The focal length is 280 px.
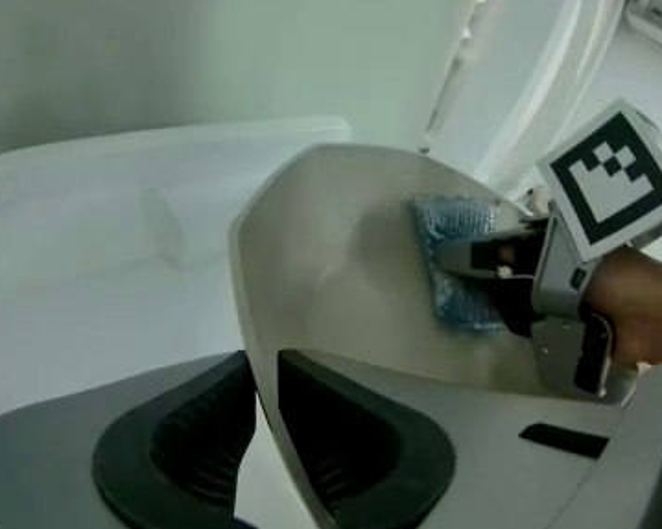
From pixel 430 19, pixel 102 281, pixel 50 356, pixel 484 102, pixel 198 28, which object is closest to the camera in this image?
pixel 50 356

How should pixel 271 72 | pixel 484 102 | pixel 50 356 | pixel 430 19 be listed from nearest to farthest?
pixel 50 356
pixel 271 72
pixel 430 19
pixel 484 102

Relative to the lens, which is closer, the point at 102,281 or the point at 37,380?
the point at 37,380

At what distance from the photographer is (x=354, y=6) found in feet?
1.085

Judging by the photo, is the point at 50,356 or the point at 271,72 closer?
the point at 50,356

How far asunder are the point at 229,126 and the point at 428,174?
0.667ft

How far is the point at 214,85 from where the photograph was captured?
0.295m

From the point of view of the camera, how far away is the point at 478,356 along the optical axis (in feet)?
0.776

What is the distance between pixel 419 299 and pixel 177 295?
19.3 centimetres

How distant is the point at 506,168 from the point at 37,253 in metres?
1.402

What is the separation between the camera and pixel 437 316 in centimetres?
23.7

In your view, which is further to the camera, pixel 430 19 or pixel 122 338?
pixel 430 19

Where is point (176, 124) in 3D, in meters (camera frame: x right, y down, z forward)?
(-0.199, -0.185, 0.298)

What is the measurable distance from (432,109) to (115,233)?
74.6 centimetres

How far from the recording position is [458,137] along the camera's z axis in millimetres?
850

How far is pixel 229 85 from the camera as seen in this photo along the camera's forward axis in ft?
1.010

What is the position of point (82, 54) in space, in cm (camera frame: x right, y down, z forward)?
(-25.0, -21.7, 16.2)

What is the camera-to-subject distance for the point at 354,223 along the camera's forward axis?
0.745 feet

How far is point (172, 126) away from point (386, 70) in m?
0.413

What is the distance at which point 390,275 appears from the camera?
23.8 cm

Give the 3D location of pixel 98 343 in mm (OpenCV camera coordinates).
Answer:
(-150, 61, 145)

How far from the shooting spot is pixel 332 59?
14.97 inches

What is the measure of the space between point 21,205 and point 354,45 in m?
0.505
